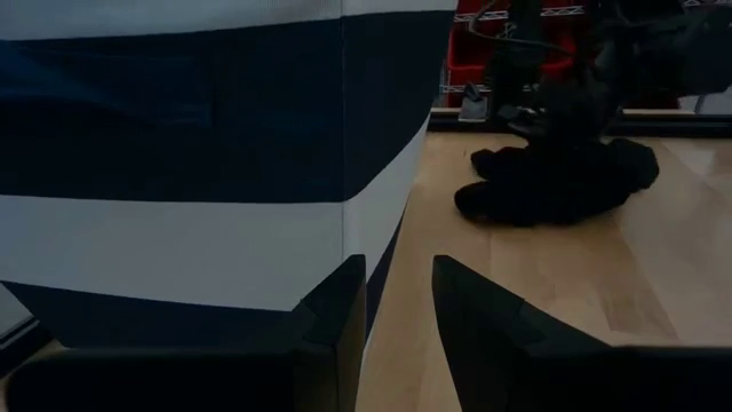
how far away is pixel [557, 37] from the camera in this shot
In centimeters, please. I'd say 186.0 cm.
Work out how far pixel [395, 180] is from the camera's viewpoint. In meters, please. About 0.207 m.
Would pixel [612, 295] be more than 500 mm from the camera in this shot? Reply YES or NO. NO
